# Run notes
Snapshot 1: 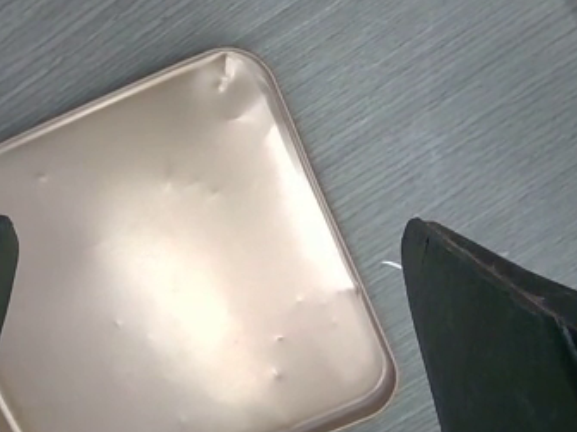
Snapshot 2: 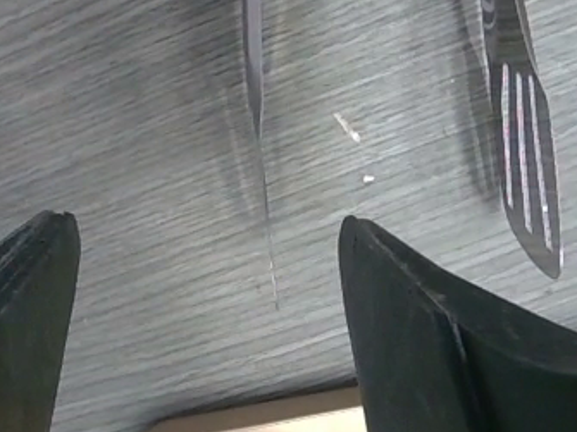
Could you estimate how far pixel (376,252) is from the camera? Approximately 12.5 centimetres.
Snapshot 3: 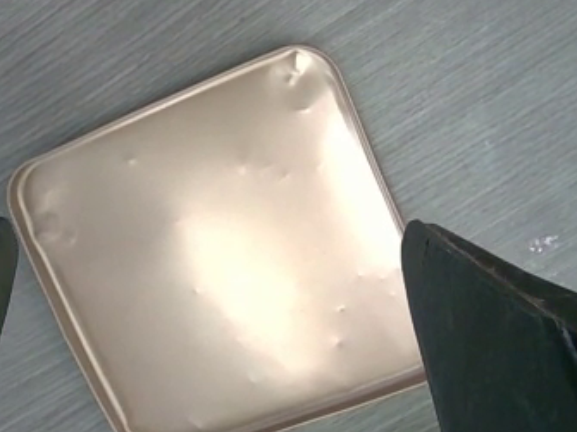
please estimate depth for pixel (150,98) 33.8 centimetres.
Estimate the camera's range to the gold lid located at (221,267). I'd estimate 35.9 centimetres.
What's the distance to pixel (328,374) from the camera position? Close to 37.3 centimetres.
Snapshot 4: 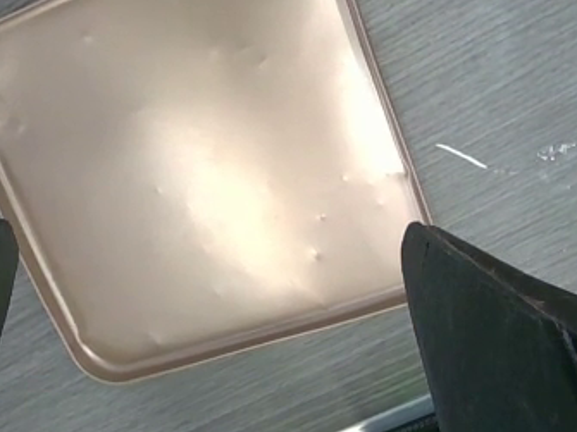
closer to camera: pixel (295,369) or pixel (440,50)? pixel (440,50)
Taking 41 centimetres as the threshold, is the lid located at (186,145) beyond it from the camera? No
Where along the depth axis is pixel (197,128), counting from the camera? Its depth is about 30.3 centimetres.
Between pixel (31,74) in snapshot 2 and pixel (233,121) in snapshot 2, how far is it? Best guess: 6.0 centimetres.
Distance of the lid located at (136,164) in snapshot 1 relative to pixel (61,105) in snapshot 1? They're about 4.3 centimetres apart.
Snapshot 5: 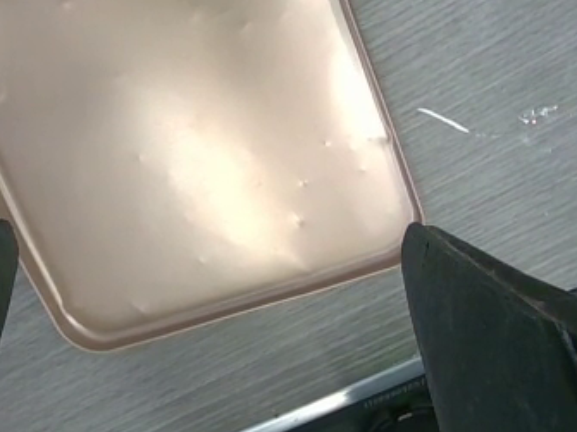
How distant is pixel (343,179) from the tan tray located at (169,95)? roughly 8.8 centimetres
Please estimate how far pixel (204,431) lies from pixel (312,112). ~18.1 centimetres
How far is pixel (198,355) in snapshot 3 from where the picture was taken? Looks like 37.2 centimetres.
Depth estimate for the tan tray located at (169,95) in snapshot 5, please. Close to 29.9 centimetres.
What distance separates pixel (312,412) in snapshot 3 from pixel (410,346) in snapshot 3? About 6.4 centimetres, straight-line.
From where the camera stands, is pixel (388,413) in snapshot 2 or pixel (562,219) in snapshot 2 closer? That would be pixel (388,413) in snapshot 2.
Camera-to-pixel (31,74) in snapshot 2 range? Maybe 18.6 centimetres.
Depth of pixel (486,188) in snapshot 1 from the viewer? Somewhere near 31.7 centimetres.
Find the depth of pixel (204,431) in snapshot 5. 36.6 centimetres.
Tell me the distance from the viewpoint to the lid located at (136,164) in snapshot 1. That's 30.2 centimetres.
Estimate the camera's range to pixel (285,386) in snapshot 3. Pixel (285,386) in snapshot 3 sits about 37.5 centimetres away.
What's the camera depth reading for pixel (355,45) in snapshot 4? 28.8 centimetres or so.
